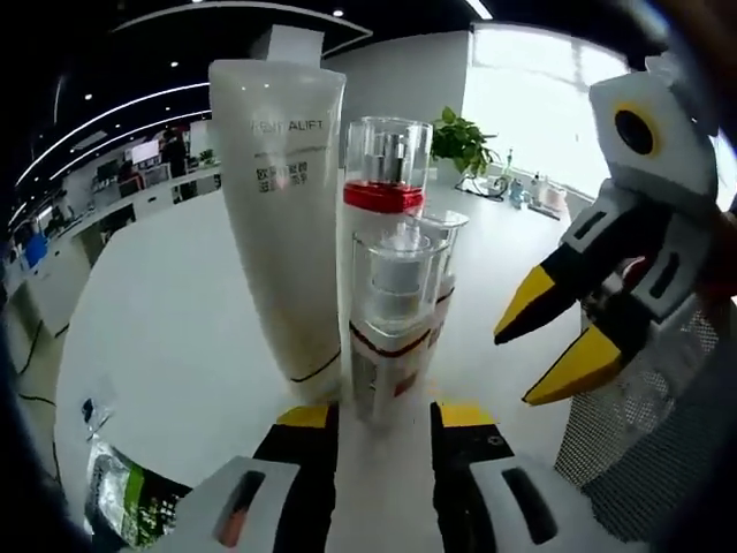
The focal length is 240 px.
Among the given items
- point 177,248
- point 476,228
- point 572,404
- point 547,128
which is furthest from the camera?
point 547,128

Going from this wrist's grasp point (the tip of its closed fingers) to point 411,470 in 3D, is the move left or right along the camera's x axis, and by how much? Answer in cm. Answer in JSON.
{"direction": "right", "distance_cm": 2.1}

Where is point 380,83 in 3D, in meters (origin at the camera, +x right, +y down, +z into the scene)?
(0.004, -2.487, 2.123)

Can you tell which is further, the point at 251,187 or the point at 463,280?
the point at 463,280

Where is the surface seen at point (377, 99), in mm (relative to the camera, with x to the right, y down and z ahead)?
(-38, -2301, 2257)

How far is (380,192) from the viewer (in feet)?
0.368

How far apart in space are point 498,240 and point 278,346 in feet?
1.512

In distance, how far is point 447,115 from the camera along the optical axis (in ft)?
2.922

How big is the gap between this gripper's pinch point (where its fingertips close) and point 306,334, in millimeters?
45

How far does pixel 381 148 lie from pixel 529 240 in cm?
51.6

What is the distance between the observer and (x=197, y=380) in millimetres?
145

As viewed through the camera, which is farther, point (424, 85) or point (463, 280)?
point (424, 85)

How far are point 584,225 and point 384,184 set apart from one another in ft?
0.387

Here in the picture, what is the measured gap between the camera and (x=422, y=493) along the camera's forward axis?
0.103 m

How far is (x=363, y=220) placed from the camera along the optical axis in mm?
119

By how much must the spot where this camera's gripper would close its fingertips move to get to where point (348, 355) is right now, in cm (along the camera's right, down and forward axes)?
(-2.3, 0.0, 6.3)

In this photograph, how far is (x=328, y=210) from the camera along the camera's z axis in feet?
0.327

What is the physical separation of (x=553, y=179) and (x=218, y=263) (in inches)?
98.17

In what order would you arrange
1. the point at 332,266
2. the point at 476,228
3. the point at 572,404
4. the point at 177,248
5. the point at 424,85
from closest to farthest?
the point at 332,266, the point at 572,404, the point at 177,248, the point at 476,228, the point at 424,85

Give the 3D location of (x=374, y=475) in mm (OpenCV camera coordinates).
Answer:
(-3, 107, 113)

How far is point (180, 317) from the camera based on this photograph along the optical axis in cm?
19.8

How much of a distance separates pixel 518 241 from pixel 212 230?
648 millimetres

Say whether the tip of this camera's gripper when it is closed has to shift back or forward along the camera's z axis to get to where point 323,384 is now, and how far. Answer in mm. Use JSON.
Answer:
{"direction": "forward", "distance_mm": 21}

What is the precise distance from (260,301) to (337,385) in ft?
0.308

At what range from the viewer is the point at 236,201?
68 mm

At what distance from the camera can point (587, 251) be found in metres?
0.094

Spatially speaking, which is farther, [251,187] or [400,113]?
[400,113]
